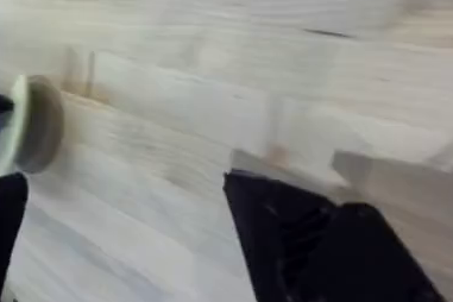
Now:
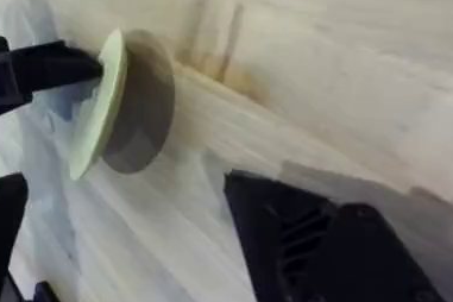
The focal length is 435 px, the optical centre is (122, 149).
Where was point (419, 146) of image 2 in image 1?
[180, 108]
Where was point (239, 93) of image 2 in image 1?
[99, 101]
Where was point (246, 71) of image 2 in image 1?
[102, 89]
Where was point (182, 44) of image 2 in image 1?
[63, 79]
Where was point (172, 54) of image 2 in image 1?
[59, 86]
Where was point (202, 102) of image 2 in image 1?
[80, 112]
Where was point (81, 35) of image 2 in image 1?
out of view
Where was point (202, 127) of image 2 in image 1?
[82, 127]
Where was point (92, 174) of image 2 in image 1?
hidden
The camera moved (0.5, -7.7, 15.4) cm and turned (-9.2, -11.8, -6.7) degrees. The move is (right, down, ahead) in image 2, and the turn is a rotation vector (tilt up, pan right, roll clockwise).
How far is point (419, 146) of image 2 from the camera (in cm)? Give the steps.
In image 1: (180, 108)
Lens distortion: small
Corrected for the turn = (180, 108) rotated by (9.2, 11.8, 6.7) degrees = (287, 45)
Parallax in x = 287 - 419 = -132 px
Pixels from centre = 287 - 122 = 165 px
Depth = (focal length * move right - pixels from centre * move ahead) / parallax = (435 * 0.5 - 165 * 15.4) / (-132) = (217.5 - 2541) / (-132) = -2323.5 / (-132) = 17.6 cm
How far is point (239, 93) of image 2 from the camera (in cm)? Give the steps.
In image 1: (99, 101)
Lens distortion: small
Corrected for the turn = (99, 101) rotated by (9.2, 11.8, 6.7) degrees = (200, 30)
Parallax in y = 30 - 93 = -63 px
Pixels from centre = 30 - 149 = -119 px
Depth = (focal length * move down - pixels from centre * move ahead) / parallax = (435 * (-7.7) - (-119) * 15.4) / (-63) = (-3349.5 - (-1832.6)) / (-63) = -1516.9 / (-63) = 24.1 cm
